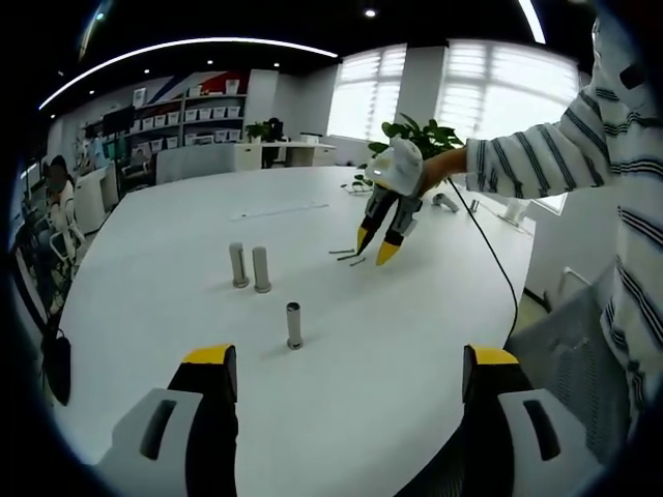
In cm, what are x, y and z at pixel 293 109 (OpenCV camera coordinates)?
(-132.4, -364.6, 461.2)

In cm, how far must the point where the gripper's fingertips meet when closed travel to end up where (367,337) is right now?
15.4

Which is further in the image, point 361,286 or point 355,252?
point 355,252

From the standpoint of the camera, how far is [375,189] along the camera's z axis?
1.189ft

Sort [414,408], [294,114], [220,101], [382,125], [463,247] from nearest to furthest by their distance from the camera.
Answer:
[414,408], [463,247], [382,125], [220,101], [294,114]

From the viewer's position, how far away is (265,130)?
2799mm

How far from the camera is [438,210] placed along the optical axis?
0.821 m

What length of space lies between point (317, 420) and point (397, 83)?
11.782 feet

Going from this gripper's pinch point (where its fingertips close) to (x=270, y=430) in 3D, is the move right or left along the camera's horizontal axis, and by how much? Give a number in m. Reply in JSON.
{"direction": "left", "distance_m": 0.071}

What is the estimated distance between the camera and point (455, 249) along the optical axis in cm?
52.9

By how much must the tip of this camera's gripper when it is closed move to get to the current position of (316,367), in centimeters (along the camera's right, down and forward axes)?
(-3.5, 6.5, 9.8)

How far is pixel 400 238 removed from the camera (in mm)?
344

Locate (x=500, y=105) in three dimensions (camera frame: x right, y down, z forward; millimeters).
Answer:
(1656, -1578, 1496)

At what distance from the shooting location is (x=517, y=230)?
875 mm

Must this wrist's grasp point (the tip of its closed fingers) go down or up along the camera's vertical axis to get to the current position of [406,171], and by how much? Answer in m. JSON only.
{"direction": "up", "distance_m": 0.167}

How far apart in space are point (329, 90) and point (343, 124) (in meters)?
1.017

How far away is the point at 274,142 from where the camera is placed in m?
3.069

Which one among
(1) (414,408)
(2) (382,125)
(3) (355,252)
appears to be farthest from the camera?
(2) (382,125)

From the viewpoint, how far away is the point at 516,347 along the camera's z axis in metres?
0.240

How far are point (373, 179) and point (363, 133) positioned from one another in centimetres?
350.9

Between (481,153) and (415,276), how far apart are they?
0.249m

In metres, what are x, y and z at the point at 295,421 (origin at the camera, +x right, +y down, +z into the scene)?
(-0.046, 0.157, 0.155)

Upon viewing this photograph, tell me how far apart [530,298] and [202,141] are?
240.00 inches

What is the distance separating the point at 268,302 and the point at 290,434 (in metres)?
0.179

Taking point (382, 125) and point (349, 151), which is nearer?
point (382, 125)

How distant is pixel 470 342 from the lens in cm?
26.4

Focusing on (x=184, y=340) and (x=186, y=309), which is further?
(x=186, y=309)
